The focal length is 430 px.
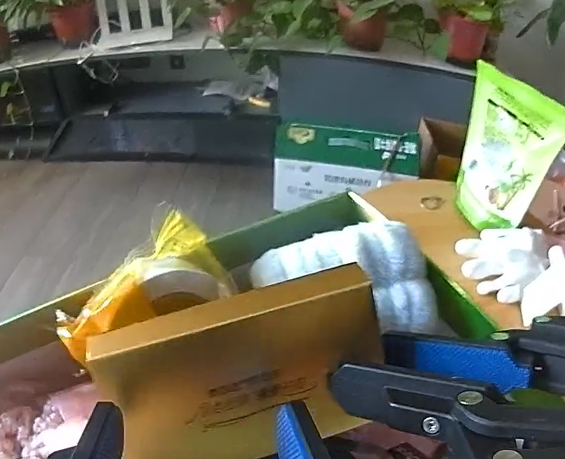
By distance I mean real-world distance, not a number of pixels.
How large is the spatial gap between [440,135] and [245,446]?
111.4 cm

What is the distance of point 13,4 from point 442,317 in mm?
1436

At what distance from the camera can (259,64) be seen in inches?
43.92

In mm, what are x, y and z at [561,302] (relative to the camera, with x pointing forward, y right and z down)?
(375, 291, 59)

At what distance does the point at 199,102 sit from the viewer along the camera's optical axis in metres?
1.29

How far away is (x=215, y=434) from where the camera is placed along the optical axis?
12.9 cm

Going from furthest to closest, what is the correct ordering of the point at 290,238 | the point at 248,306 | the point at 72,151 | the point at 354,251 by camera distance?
the point at 72,151 > the point at 290,238 > the point at 354,251 > the point at 248,306

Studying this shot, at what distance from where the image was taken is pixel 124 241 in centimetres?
108.5

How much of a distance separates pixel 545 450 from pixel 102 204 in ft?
4.20

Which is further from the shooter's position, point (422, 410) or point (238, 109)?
point (238, 109)

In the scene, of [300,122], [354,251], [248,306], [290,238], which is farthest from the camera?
[300,122]

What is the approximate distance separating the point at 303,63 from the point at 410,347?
1053mm

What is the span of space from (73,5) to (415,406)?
53.16 inches

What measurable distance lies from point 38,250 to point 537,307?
114.4 centimetres

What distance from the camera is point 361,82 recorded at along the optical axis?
43.17 inches

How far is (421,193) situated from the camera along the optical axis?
57.4 cm

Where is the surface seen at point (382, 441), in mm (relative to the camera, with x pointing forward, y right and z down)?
(168, 47, 88)

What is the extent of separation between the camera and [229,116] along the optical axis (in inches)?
48.69

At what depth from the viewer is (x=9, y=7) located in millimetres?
1040

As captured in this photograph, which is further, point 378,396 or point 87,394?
point 87,394

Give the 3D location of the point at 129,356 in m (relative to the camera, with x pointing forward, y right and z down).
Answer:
(0.122, -0.046, 0.038)

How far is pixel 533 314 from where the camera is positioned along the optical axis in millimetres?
405
